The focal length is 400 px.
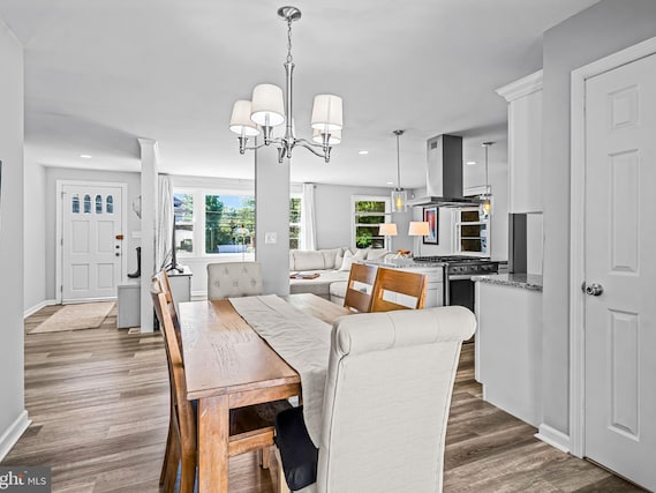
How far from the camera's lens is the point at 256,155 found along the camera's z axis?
4201mm

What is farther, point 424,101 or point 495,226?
point 495,226

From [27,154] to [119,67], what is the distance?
406 cm

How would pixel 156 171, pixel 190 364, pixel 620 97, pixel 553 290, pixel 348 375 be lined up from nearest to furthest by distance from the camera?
pixel 348 375
pixel 190 364
pixel 620 97
pixel 553 290
pixel 156 171

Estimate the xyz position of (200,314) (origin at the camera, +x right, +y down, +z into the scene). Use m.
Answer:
(-0.74, 0.40, 2.37)

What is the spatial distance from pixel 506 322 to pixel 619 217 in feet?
3.32

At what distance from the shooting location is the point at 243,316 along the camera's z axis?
89.2 inches

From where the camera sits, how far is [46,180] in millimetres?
7032

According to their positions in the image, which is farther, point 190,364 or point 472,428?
point 472,428

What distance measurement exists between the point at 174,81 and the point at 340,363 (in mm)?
2863

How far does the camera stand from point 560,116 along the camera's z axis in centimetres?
224

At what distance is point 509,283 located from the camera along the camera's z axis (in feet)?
8.61

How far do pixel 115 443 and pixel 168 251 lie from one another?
237 inches

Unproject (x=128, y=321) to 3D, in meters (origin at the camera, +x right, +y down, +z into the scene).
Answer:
(-2.59, 0.98, 5.31)

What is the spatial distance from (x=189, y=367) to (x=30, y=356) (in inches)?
144

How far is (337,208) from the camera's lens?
29.9 feet

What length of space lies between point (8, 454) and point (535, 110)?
3726mm

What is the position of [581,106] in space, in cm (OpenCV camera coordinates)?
(136, -75, 211)

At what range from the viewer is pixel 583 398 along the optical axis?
6.90ft

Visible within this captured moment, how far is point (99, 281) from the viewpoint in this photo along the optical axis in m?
7.35

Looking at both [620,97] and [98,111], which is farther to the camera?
[98,111]

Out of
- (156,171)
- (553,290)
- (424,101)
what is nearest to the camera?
(553,290)

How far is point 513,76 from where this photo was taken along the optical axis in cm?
296
